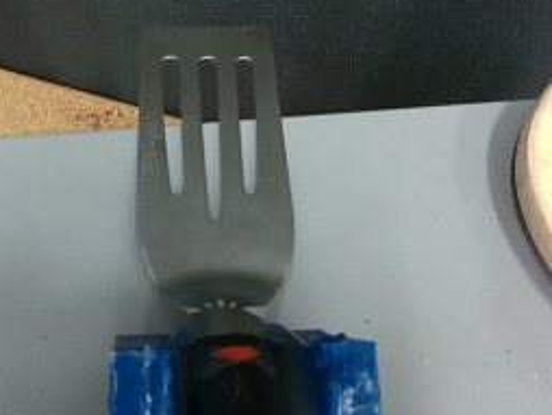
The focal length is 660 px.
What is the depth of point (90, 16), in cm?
42.6
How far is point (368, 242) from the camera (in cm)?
18.3
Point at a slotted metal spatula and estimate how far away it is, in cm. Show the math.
Location: (222, 266)
Edge pixels: (137, 235), (291, 230)
Apparent span = sqrt((291 - 137)**2 + (235 - 230)**2) = 154 px
Actual span ~ 4.1 cm
Distance from the camera = focal length * actual span / apparent span = 660 * 4.1 / 154 = 17.6 cm
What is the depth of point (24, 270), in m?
0.17
